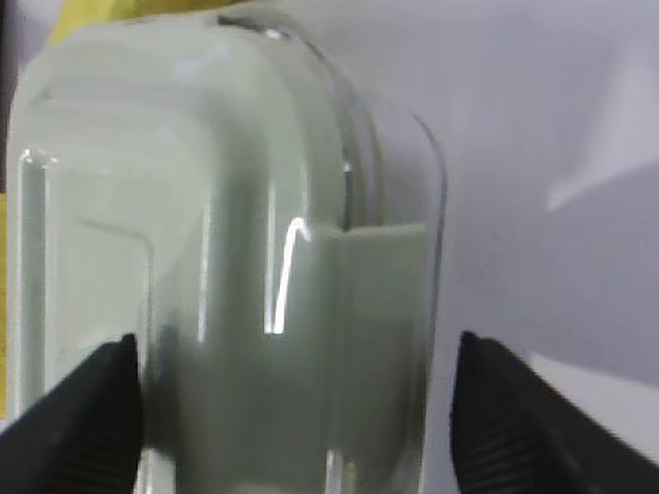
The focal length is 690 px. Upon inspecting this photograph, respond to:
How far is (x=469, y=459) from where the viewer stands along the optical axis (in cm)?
11.1

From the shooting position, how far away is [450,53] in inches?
5.89

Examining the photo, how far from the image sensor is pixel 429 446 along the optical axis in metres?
0.16

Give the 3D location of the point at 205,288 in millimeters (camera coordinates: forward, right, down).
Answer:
(98, -18, 6)

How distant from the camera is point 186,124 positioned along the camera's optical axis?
9.9 cm

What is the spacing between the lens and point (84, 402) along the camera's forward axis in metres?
0.09

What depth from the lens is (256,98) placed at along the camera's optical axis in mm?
97

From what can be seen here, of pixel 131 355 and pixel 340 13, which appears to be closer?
pixel 131 355

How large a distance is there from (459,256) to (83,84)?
0.269 feet

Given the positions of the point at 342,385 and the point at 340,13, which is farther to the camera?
the point at 340,13

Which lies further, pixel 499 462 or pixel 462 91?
pixel 462 91

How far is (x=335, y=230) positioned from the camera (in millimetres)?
92

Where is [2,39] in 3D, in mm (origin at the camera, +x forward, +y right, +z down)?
(300, -143, -91)

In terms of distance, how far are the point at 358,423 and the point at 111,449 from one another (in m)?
0.04

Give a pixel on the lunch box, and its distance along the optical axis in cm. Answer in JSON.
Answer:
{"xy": [229, 277], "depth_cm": 9.7}

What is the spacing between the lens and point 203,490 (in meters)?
0.10

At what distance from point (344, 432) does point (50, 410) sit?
0.04 m
